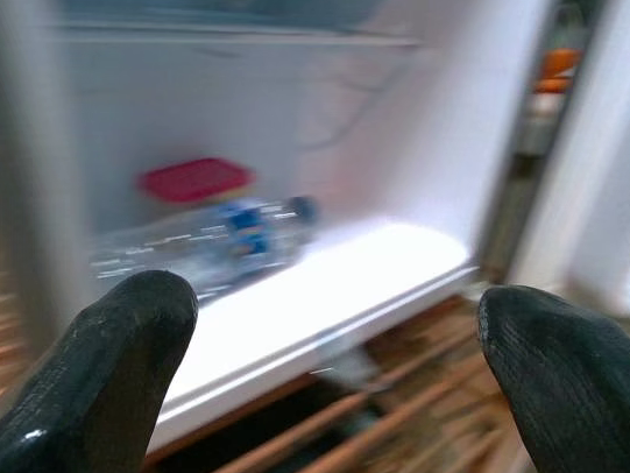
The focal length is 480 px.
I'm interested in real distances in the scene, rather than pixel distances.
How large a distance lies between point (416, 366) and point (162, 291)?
0.331 metres

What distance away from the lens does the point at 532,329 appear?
8.2cm

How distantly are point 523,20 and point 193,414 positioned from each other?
1.257ft

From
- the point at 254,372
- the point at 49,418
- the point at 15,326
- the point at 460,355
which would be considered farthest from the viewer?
the point at 460,355

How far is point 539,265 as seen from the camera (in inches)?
16.90

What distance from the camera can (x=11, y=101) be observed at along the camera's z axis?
16.5 centimetres

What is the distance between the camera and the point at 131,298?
0.259 ft

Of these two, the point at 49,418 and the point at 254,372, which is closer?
the point at 49,418

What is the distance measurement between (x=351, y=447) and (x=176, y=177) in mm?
254

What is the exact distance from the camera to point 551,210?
41.0cm

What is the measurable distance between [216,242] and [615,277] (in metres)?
0.310

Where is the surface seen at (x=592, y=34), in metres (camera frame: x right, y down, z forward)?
(0.205, -0.150, 0.360)

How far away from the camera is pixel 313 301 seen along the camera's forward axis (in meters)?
0.372

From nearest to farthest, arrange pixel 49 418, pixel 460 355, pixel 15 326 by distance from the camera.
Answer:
pixel 49 418, pixel 15 326, pixel 460 355

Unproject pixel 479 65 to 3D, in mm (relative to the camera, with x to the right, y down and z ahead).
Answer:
(142, -148, 418)

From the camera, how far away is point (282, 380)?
33.0 cm

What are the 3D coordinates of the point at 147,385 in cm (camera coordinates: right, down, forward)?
(-2.8, 2.5, 7.7)

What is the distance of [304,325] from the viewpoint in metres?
0.345

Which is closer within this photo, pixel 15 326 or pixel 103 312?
pixel 103 312

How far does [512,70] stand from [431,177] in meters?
0.122

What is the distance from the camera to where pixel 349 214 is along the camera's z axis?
1.734ft

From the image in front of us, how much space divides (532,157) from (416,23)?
16.4 cm

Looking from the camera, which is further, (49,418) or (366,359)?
(366,359)
